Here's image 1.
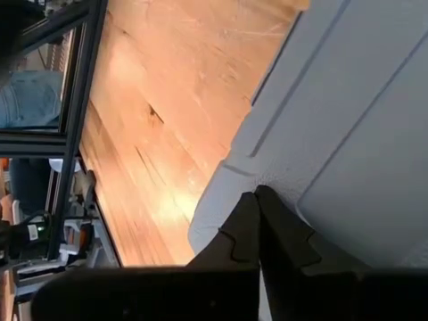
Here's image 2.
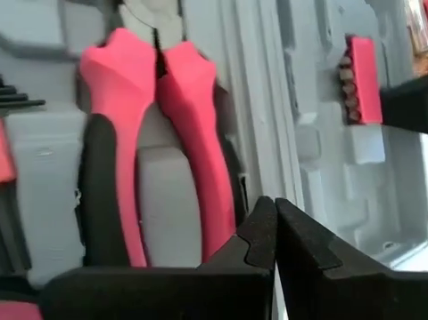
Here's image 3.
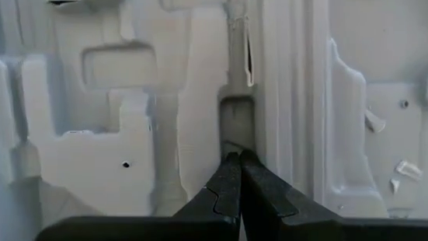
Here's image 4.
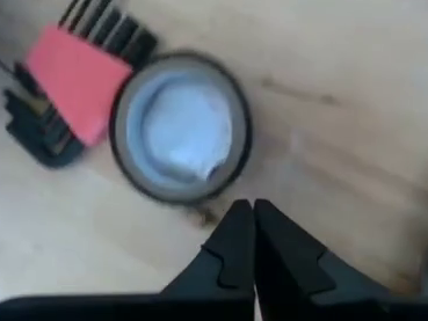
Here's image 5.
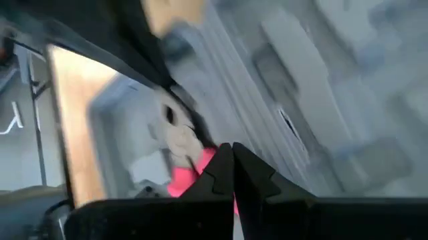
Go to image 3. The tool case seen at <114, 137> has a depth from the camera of 9.9 centimeters.
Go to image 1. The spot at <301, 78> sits 9.9 centimeters from the camera.
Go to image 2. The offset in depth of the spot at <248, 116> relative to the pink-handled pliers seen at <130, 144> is 2.2 centimeters.
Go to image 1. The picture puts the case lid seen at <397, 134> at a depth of 7.7 centimeters.
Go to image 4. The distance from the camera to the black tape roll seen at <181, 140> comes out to 11.5 centimeters.
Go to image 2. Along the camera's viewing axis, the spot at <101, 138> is 9.1 centimeters out.
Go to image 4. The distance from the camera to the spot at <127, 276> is 13.5 centimeters.
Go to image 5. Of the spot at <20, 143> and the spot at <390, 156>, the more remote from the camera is the spot at <20, 143>.
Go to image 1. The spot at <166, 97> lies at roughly 19.1 centimeters from the camera.
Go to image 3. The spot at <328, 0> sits 9.3 centimeters from the camera.
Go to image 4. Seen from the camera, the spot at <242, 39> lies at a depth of 11.6 centimeters.
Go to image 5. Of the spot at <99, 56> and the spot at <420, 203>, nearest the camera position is the spot at <420, 203>.
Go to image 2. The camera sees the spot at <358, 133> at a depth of 16.3 centimeters.
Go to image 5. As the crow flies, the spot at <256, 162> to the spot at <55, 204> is 24.6 centimeters.
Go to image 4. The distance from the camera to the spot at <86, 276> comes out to 14.0 centimeters.
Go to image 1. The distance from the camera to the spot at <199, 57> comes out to 16.3 centimeters.
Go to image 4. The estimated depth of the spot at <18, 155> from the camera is 14.1 centimeters.
